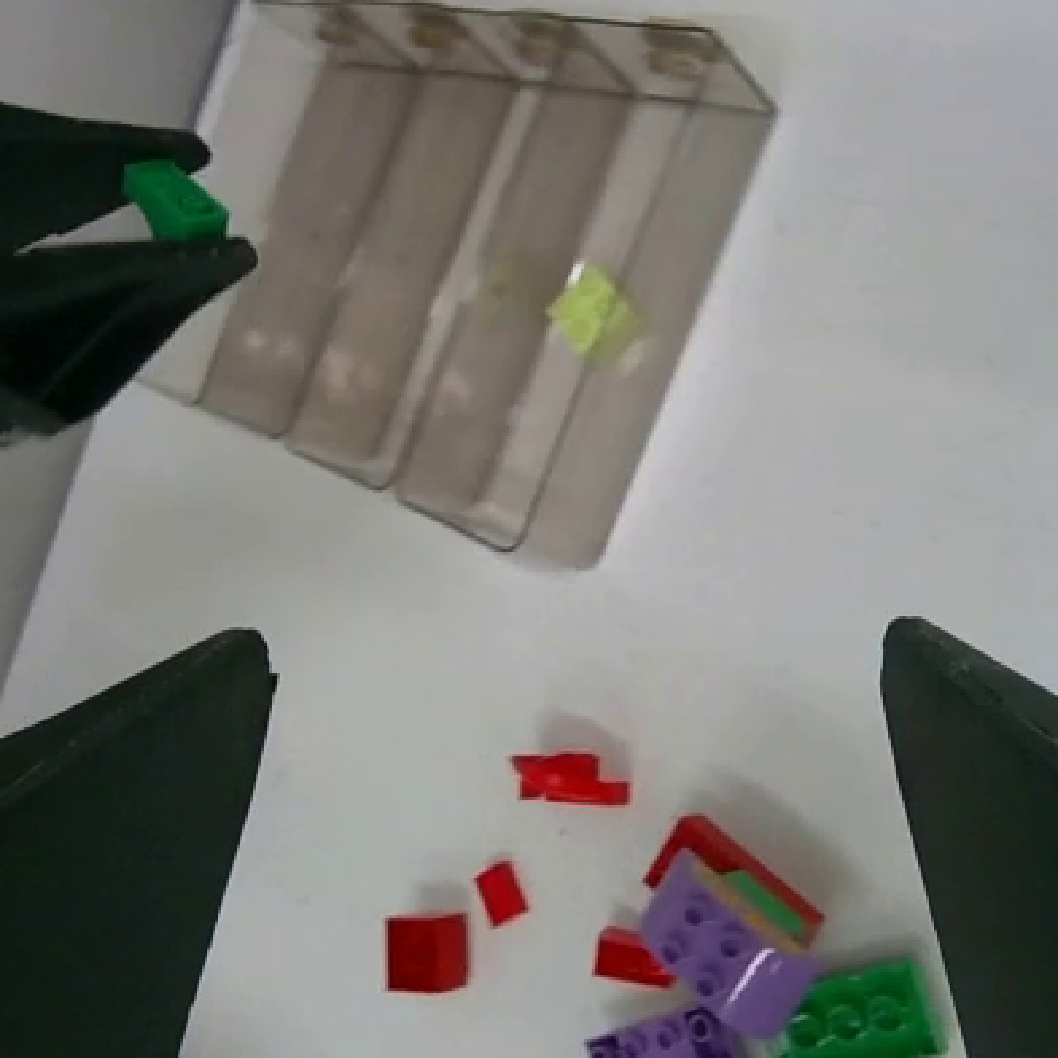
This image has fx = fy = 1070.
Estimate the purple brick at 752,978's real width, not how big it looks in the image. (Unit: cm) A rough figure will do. 3 centimetres
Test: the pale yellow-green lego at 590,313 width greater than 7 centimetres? No
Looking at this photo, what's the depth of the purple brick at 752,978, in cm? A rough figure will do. 35 centimetres
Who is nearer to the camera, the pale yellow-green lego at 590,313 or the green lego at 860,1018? The green lego
